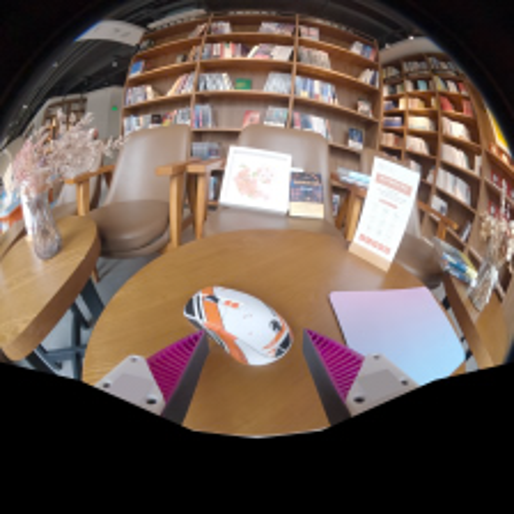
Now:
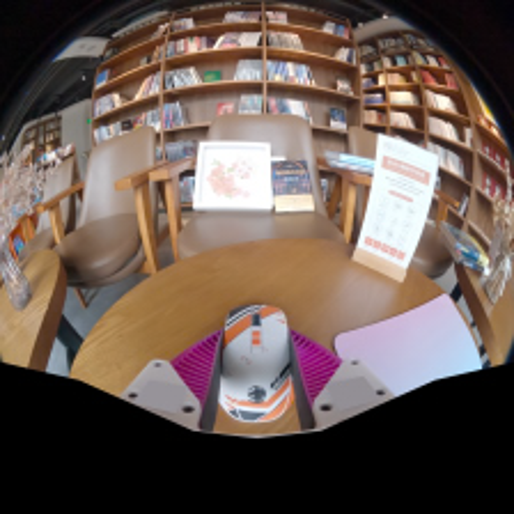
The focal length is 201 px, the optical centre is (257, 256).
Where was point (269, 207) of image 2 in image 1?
[285, 211]
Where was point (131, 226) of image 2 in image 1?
[160, 210]
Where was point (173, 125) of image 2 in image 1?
[201, 125]
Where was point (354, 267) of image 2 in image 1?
[349, 256]
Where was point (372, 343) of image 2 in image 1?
[357, 302]
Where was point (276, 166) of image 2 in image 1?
[294, 176]
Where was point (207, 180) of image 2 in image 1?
[234, 180]
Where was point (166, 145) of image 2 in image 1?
[193, 144]
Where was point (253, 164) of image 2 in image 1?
[275, 171]
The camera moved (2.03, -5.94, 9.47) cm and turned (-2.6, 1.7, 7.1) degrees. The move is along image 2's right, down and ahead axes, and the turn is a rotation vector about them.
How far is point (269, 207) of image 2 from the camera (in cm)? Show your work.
In image 1: (285, 211)
Lens distortion: small
Without the rotation = (285, 211) rotated by (2.6, -1.7, -7.1) degrees = (273, 199)
Parallax in y = 199 − 207 = -8 px, too small to triangulate
Depth ≈ 70.1 cm
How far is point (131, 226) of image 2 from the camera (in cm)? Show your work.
In image 1: (160, 210)
Lens distortion: too large to triangulate
Depth ≈ 64.2 cm
